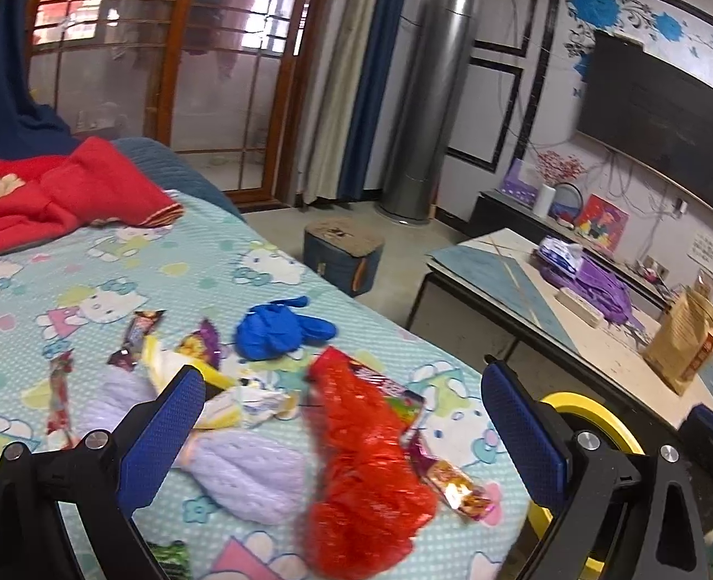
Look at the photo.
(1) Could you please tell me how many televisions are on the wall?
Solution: Just one
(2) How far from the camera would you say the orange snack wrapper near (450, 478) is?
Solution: 19.9 cm
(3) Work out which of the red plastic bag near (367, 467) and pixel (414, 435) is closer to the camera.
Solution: The red plastic bag near (367, 467)
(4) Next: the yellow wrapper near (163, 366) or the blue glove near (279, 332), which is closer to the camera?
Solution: The yellow wrapper
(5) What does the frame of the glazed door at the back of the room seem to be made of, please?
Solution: It seems to be made of brown wood.
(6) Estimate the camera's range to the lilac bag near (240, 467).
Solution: 16.3 cm
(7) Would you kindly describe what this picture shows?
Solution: A gripper is held over a bed with a patterned pale blue-green cover, on which lie colourful wrappers and crumpled plastic items, with a table, a wall-mounted screen and a glazed door in the room beyond.
